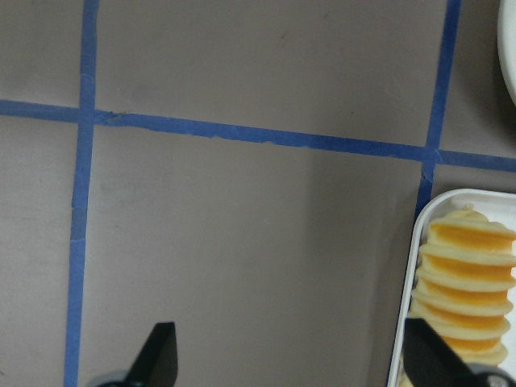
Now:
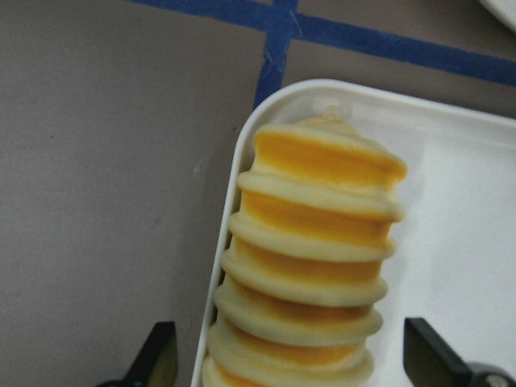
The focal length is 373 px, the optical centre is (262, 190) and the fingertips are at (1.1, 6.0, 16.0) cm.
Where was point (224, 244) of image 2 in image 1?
[411, 286]
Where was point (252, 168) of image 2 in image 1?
[430, 242]
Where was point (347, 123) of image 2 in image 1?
[480, 213]
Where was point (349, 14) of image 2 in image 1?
[469, 148]
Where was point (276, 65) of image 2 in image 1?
[428, 179]
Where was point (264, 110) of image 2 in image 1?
[432, 209]
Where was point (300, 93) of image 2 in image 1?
[450, 197]
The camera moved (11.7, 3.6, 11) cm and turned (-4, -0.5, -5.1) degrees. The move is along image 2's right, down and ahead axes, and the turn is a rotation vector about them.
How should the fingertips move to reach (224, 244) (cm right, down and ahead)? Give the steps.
In image 1: (411, 286)
Lens distortion: small
With the camera's turn undone = (411, 286) rotated by (4, 0.5, 5.1) degrees = (404, 272)
Disparity in x = 404 - 224 = 180 px
Pixels from centre = 404 - 262 = 142 px
Depth = (focal length * move right - pixels from centre * move ahead) / disparity = (373 * 11.7 - 142 * 11) / 180 = (4364.1 - 1562) / 180 = 2802.1 / 180 = 15.6 cm
Right of the camera = (x - centre x) * depth / focal length = (224 - 262) * 15.6 / 373 = -1.6 cm
Down from the camera = (y - centre y) * depth / focal length = (244 - 190) * 15.6 / 373 = 2.3 cm
From the fingertips = (right, down, depth) - fingertips = (-1.6, 2.3, 15.6) - (1.1, 6.0, 16.0) = (-2.7, -3.7, -0.4) cm
Between the fingers? no
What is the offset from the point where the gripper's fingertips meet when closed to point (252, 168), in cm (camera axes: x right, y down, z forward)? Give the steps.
In image 1: (430, 242)
Lens distortion: small
With the camera's turn undone = (430, 242) rotated by (4, 0.5, 5.1) degrees = (428, 231)
Disparity in x = 428 - 252 = 176 px
Pixels from centre = 428 - 262 = 166 px
Depth = (focal length * move right - pixels from centre * move ahead) / disparity = (373 * 11.7 - 166 * 11) / 176 = (4364.1 - 1826) / 176 = 2538.1 / 176 = 14.4 cm
Right of the camera = (x - centre x) * depth / focal length = (252 - 262) * 14.4 / 373 = -0.4 cm
Down from the camera = (y - centre y) * depth / focal length = (168 - 190) * 14.4 / 373 = -0.8 cm
From the fingertips = (right, down, depth) - fingertips = (-0.4, -0.8, 14.4) - (1.1, 6.0, 16.0) = (-1.5, -6.8, -1.6) cm
Between the fingers? no
